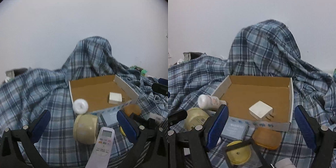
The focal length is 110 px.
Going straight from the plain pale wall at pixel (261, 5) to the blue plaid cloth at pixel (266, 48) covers 23.3 cm.
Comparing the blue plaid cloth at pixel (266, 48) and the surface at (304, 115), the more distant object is the blue plaid cloth at pixel (266, 48).
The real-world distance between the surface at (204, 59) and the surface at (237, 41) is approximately 23.1 cm.
